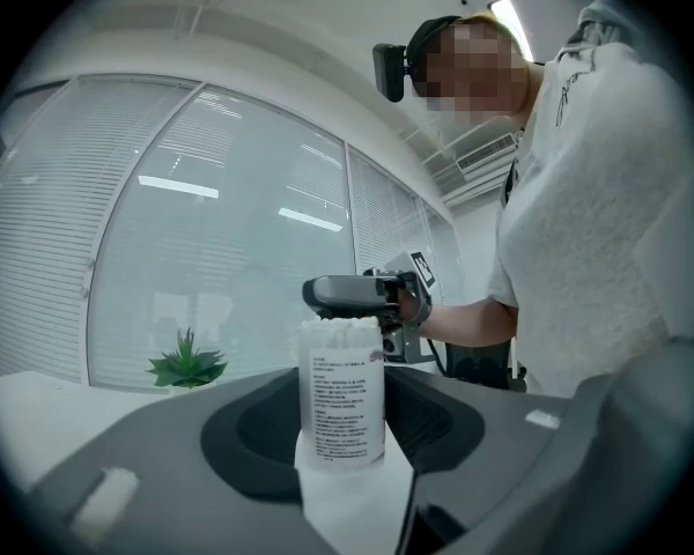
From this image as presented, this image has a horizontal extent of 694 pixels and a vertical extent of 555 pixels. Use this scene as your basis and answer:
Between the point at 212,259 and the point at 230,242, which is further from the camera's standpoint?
the point at 230,242

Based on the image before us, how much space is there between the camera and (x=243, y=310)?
21.42 inches

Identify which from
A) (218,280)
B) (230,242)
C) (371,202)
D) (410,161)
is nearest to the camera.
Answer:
(218,280)

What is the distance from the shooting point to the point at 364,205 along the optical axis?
1109mm

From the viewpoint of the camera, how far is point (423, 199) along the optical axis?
1.87 metres

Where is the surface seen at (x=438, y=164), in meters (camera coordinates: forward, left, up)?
(2.328, -1.457, 1.805)

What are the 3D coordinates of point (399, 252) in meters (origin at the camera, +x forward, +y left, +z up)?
(1.231, -0.380, 0.181)

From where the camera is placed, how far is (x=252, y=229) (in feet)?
2.05

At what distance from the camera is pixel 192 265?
0.47 metres

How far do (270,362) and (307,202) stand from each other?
72.7 centimetres

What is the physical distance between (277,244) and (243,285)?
0.696 ft

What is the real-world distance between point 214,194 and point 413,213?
5.197 ft

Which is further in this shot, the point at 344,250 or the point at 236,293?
the point at 344,250

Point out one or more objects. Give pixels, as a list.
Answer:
- cotton swab container [345, 402]

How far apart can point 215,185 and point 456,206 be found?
3.27 m

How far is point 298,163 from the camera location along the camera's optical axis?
845mm

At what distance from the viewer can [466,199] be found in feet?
7.39

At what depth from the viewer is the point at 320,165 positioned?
37.12 inches
